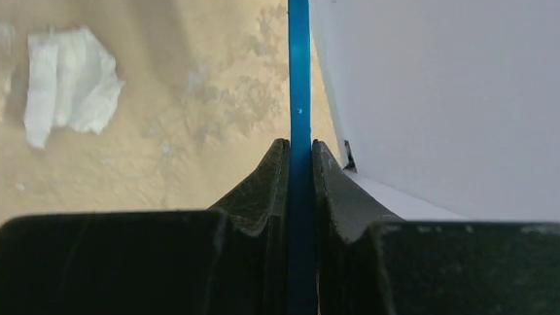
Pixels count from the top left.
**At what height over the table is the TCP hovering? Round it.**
about 7 in

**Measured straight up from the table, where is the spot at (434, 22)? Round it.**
about 5 in

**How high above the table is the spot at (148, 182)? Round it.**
about 0 in

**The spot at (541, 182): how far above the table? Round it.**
about 9 in

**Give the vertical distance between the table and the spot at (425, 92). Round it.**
about 4 in

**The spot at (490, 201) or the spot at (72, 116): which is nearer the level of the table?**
the spot at (72, 116)

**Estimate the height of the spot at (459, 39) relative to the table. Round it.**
about 6 in

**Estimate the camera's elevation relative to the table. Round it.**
about 11 in

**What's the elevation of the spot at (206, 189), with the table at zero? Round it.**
about 0 in

